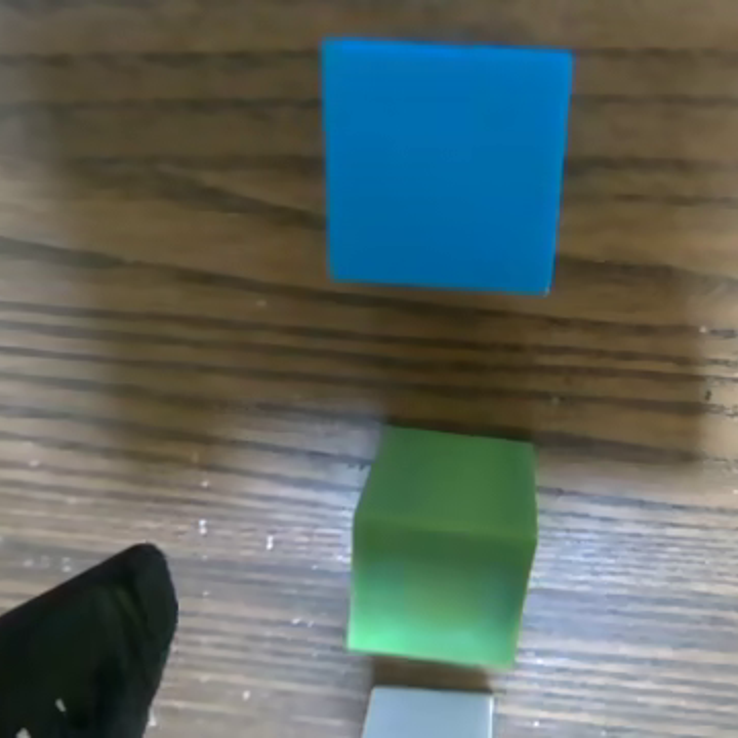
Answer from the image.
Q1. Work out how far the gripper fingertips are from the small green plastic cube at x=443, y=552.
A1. 0.9 cm

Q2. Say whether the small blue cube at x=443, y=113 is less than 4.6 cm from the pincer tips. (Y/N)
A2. N

